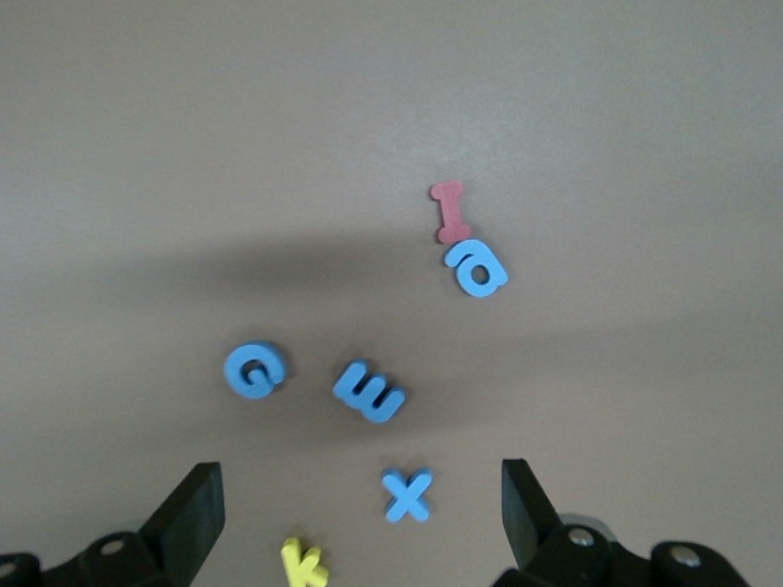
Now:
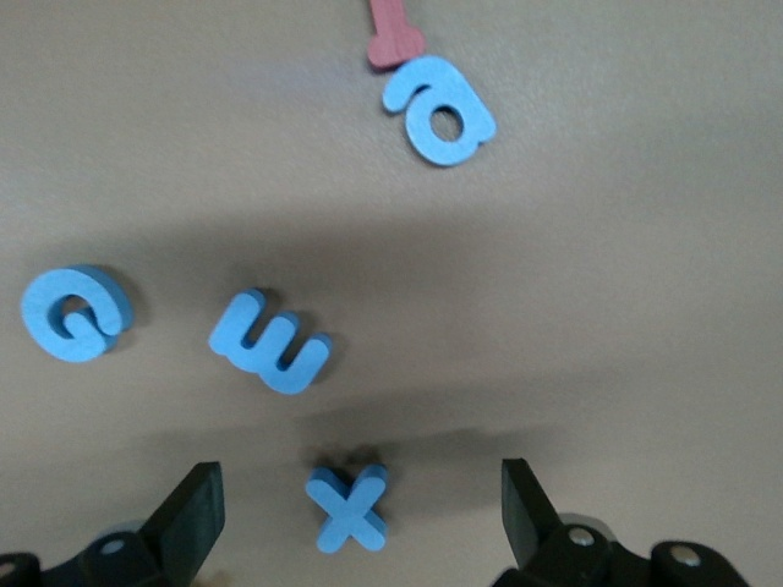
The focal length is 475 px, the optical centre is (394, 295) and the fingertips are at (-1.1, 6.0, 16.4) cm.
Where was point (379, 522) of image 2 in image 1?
[425, 503]
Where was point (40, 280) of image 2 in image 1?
[237, 350]
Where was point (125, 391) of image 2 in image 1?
[278, 417]
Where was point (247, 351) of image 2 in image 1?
[355, 396]
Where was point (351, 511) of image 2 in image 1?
[409, 495]
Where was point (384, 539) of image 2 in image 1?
[428, 514]
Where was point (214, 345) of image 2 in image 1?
[335, 392]
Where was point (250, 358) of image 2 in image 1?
[356, 400]
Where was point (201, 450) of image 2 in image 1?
[319, 455]
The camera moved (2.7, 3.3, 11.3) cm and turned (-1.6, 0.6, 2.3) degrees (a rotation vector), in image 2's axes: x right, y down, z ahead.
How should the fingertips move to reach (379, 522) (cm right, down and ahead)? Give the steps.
In image 1: (425, 503)
Lens distortion: small
Without the rotation = (425, 503) rotated by (1.6, -0.6, -2.3) degrees = (428, 486)
Disparity in x = 428 - 379 = 49 px
Pixels from centre = 428 - 394 = 34 px
Depth = (focal length * move right - pixels from centre * move ahead) / disparity = (475 * 2.7 - 34 * 11.3) / 49 = (1282.5 - 384.2) / 49 = 898.3 / 49 = 18.3 cm
Right of the camera = (x - centre x) * depth / focal length = (379 - 394) * 18.3 / 475 = -0.6 cm
Down from the camera = (y - centre y) * depth / focal length = (522 - 295) * 18.3 / 475 = 8.7 cm
From the fingertips = (right, down, depth) - fingertips = (-0.6, 8.7, 18.3) - (-1.1, 6.0, 16.4) = (0.5, 2.7, 1.9) cm
Between the fingers? no
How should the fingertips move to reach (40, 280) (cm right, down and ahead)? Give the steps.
In image 1: (237, 350)
Lens distortion: small
Without the rotation = (237, 350) rotated by (1.6, -0.6, -2.3) degrees = (234, 343)
Disparity in x = 234 - 40 = 194 px
Pixels from centre = 234 - 394 = -160 px
Depth = (focal length * move right - pixels from centre * move ahead) / disparity = (475 * 2.7 - (-160) * 11.3) / 194 = (1282.5 - (-1808)) / 194 = 3090.5 / 194 = 15.9 cm
Right of the camera ≈ -12.0 cm
Down from the camera ≈ -0.5 cm
From the fingertips = (right, down, depth) - fingertips = (-12.0, -0.5, 15.9) - (-1.1, 6.0, 16.4) = (-10.9, -6.5, -0.5) cm
Between the fingers? no
